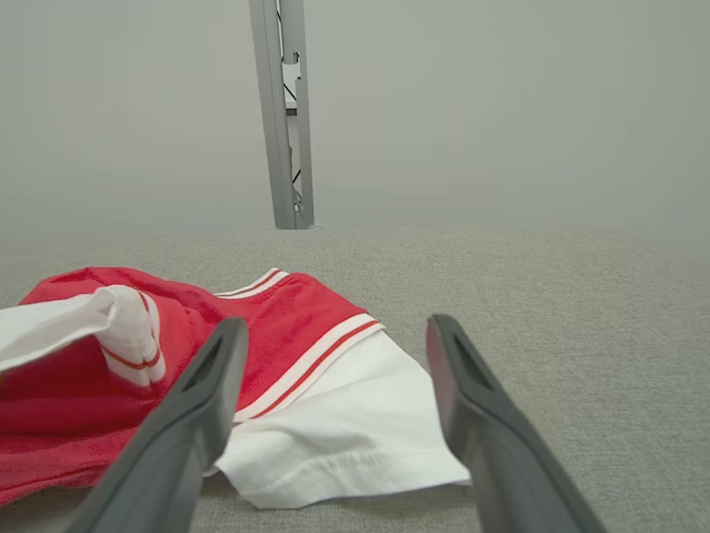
**Question:** Next: point (0,260) or the garment at (339,434), which is closer to the camera?
**Answer:** The closer one is the garment at (339,434).

**Question:** Point (277,147) and point (503,273): which of them is farther from the lens?
**Answer:** Point (277,147) is further.

**Question:** Depth order question: does point (396,185) come after point (18,350) going away from the camera? True or false?
**Answer:** True

**Question:** I'm wondering how far the garment at (339,434) is from point (396,185). A rough figure will do.
**Answer:** approx 60 cm

**Question:** what is distance of point (553,121) to the camera
A rough figure will do.
**Answer:** Depth: 70 cm.

**Question:** Let me know the depth of point (316,435). A rough figure will do.
**Answer:** About 18 cm.

